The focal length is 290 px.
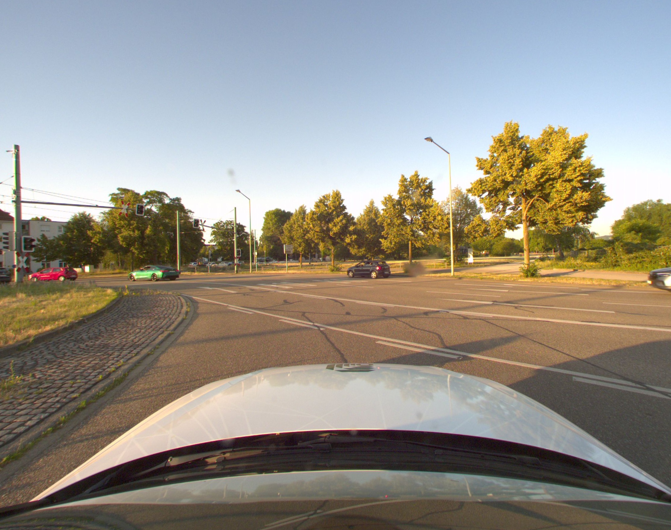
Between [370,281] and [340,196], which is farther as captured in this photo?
[340,196]

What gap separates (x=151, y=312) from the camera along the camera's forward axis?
8.42m

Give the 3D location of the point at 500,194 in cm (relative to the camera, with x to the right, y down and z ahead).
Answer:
(1104, -467, 1872)

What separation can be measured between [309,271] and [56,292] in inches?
986

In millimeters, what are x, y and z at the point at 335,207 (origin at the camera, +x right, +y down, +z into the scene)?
(27, -6534, 32958)

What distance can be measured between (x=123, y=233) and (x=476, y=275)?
1663 inches

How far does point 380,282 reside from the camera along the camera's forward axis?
1824 centimetres

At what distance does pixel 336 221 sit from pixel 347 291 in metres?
19.6

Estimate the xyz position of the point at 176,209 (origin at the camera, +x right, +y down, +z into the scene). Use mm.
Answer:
(-26191, -9098, 48539)

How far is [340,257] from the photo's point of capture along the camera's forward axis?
7913cm

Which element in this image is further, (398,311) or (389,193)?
(389,193)

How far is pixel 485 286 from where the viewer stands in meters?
15.1

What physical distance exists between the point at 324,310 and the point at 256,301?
11.3ft

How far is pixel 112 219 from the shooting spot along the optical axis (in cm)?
3892

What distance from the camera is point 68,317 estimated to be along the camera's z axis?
24.3 ft

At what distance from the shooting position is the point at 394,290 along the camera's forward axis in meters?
13.5

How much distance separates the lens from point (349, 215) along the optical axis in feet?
110

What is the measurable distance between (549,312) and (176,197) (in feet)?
187

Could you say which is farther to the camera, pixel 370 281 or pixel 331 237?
pixel 331 237

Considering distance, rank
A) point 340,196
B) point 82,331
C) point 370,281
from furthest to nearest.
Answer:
point 340,196
point 370,281
point 82,331

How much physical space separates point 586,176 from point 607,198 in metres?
2.87

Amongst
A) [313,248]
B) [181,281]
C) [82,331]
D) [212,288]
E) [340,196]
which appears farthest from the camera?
[313,248]

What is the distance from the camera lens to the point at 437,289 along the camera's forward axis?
13.7 metres
